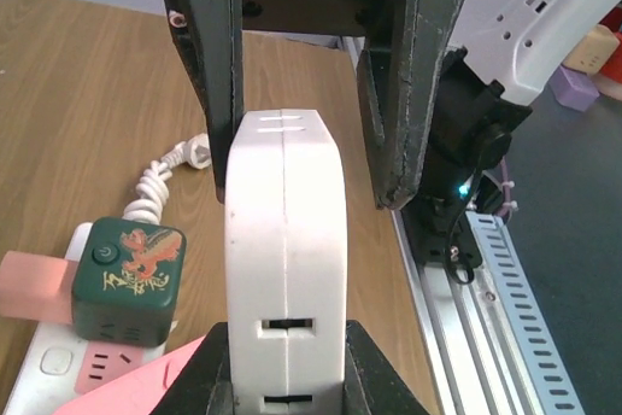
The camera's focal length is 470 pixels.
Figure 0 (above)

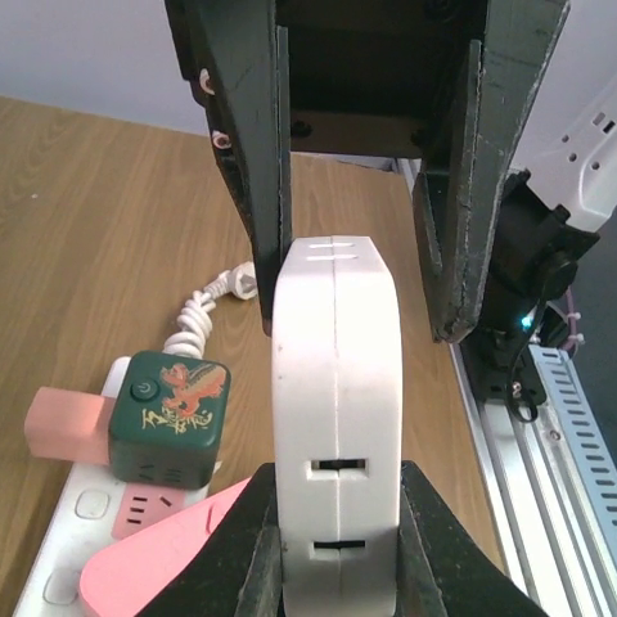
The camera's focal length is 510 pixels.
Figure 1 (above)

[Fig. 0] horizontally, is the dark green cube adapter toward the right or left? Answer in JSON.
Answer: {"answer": "left"}
